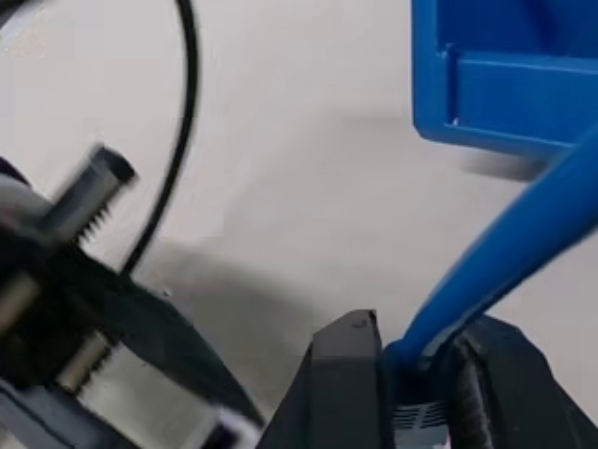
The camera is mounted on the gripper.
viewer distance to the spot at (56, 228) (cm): 20
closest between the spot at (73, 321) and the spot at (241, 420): spot at (241, 420)
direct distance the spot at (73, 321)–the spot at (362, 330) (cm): 13
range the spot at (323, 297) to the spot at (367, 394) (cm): 18
